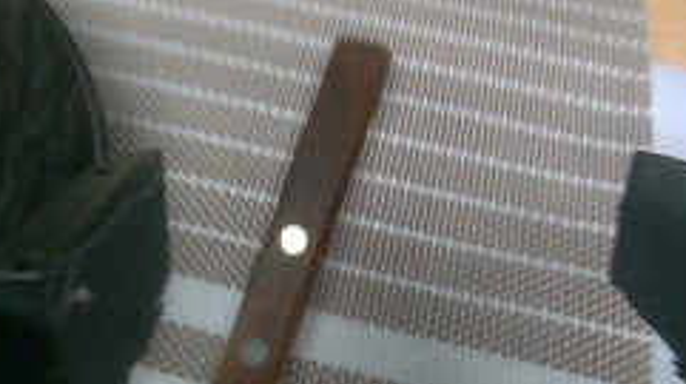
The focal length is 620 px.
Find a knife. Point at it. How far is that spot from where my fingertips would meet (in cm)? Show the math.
Where the fingertips would meet: at (378, 192), depth ≈ 11.2 cm
Knife: at (303, 220), depth ≈ 14.8 cm
Ahead = object depth - fingertip depth = 14.8 - 11.2 = 3.6 cm
Right of the fingertips ≈ -1.5 cm
Down from the fingertips ≈ 0.9 cm
Distance = sqrt(ahead^2 + right^2 + down^2) = sqrt(3.6^2 + (-1.5)^2 + 0.9^2) = 4.0 cm
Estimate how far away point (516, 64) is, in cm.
18.1
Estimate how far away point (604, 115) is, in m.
0.17
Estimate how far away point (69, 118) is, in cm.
14.6
